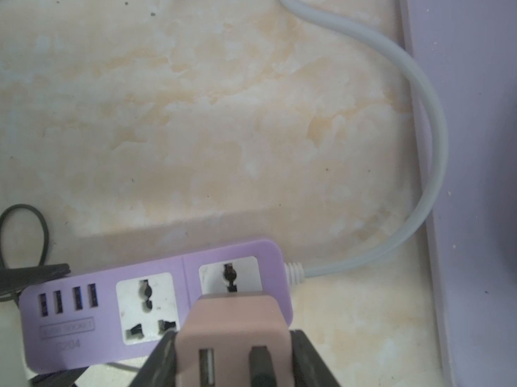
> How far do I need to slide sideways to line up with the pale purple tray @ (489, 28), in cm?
right: 16.5 centimetres
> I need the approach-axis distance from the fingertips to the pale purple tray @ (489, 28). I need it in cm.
12.1 centimetres
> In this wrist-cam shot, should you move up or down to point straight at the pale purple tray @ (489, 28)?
up
